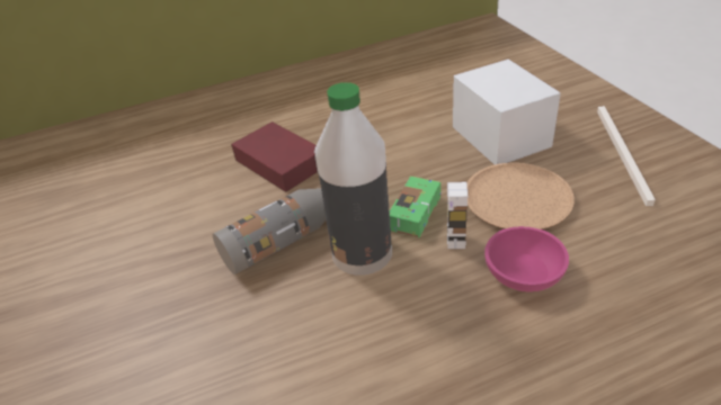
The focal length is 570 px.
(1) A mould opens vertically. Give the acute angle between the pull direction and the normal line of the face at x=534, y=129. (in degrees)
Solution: 90
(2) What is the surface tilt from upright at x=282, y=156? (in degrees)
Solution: 90
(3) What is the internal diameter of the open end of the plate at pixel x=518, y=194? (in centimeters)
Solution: 12.4
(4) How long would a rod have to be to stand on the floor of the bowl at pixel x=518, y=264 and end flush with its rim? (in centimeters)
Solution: 2.5
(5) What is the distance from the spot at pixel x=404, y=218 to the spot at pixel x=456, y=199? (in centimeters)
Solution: 7.9
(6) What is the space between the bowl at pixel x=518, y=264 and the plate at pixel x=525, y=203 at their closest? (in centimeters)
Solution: 1.6
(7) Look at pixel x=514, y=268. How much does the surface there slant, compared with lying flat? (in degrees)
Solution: 0
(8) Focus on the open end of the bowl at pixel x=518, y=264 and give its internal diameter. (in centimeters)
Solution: 7.8
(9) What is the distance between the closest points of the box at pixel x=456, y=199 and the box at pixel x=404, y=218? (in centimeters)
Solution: 2.8
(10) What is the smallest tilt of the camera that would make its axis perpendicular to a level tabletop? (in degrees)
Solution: 50
